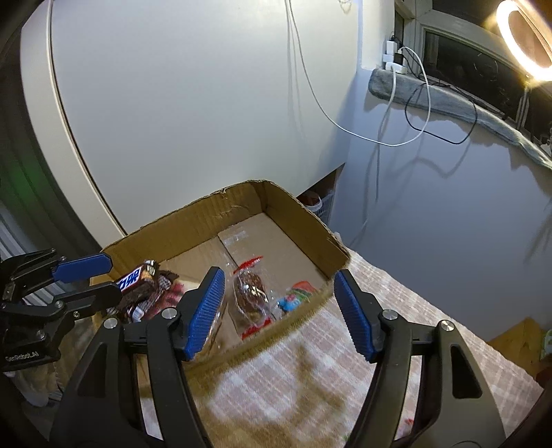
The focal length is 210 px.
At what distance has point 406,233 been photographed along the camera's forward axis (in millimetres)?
610

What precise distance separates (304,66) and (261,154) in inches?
7.57

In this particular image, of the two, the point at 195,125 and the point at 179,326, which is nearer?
the point at 179,326

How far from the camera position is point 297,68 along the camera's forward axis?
0.319 m

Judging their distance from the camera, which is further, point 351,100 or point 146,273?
point 351,100

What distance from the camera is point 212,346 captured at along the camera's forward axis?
0.586 ft

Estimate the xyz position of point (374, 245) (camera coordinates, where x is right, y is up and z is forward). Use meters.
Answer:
(0.369, -0.106, 0.749)

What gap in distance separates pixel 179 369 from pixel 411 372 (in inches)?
8.97

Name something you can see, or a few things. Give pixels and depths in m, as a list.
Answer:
- white wall (173, 103): 0.214 m
- bar (136, 281): 0.149 m

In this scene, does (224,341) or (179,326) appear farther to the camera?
(224,341)

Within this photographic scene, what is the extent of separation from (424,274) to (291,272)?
2.133 ft

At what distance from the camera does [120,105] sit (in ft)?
0.538

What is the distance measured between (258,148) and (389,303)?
319mm

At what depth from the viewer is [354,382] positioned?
0.150 meters

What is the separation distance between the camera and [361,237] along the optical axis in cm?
78.0

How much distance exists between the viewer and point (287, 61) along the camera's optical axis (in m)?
0.296

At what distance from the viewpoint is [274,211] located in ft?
0.951

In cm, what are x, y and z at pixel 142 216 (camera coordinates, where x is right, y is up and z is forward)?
(-19.3, 0.1, 25.8)
